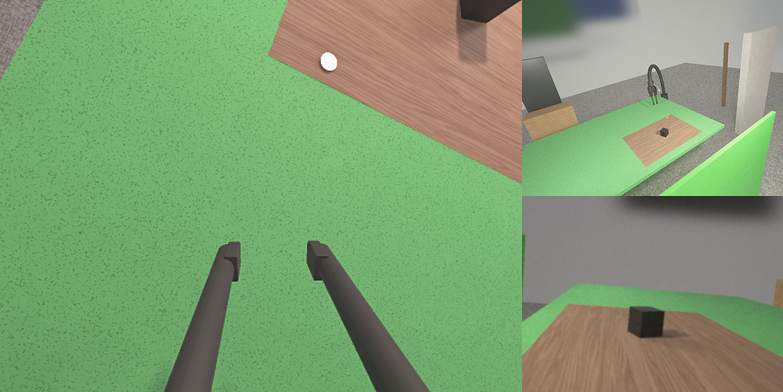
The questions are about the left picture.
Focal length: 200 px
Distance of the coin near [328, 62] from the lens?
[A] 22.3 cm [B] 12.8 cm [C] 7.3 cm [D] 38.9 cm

[A] 22.3 cm

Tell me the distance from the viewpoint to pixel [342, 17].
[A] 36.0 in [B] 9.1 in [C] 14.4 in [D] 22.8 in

[B] 9.1 in

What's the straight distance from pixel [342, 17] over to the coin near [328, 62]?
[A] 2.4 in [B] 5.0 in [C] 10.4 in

[A] 2.4 in

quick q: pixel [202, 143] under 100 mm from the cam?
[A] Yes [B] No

[B] No

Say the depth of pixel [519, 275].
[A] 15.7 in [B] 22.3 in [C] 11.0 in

[C] 11.0 in

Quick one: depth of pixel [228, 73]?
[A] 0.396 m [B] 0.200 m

[B] 0.200 m

